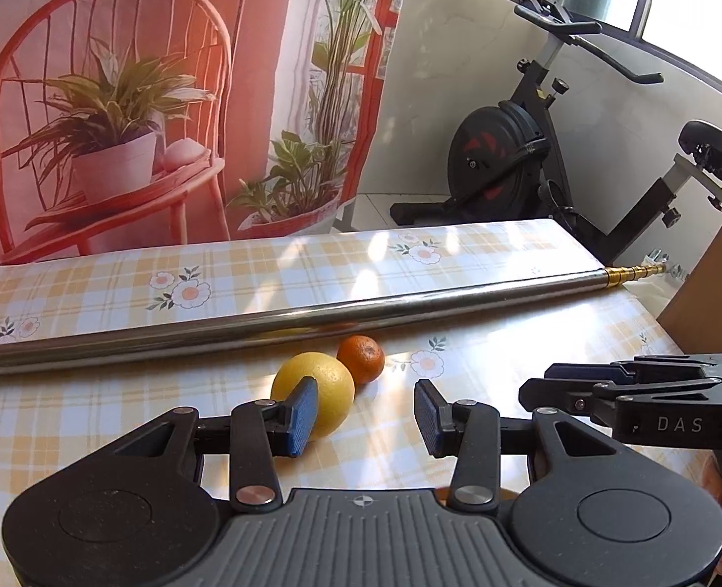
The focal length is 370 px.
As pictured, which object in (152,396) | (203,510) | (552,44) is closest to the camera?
(203,510)

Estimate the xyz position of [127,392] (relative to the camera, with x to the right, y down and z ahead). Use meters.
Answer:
(-0.179, 0.075, 0.236)

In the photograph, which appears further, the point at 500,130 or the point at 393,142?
the point at 393,142

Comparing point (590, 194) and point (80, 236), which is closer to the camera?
point (80, 236)

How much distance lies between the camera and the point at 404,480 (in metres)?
0.234

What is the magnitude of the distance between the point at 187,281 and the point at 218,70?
379 millimetres

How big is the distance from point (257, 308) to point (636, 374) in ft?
0.988

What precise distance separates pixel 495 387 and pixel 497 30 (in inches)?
57.30

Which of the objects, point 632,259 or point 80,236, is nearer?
point 80,236

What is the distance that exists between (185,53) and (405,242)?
1.405 ft

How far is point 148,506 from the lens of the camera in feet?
0.168

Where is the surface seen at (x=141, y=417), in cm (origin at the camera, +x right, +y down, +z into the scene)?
(-16.0, 9.0, 22.6)

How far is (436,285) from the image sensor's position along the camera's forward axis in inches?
15.62

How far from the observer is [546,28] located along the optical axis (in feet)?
2.146

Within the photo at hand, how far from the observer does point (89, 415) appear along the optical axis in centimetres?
21.3

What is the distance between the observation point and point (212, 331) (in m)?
0.267

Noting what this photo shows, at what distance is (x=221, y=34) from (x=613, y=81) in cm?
123.1

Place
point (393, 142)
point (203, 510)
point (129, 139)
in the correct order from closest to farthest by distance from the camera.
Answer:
point (203, 510), point (129, 139), point (393, 142)

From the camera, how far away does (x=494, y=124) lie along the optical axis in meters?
1.136

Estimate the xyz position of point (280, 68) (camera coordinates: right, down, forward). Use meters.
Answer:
(-0.151, -0.420, 0.589)

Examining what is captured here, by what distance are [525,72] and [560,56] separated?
0.290 metres

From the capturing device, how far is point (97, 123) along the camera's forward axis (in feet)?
1.200

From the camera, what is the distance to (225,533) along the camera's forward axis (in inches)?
1.95
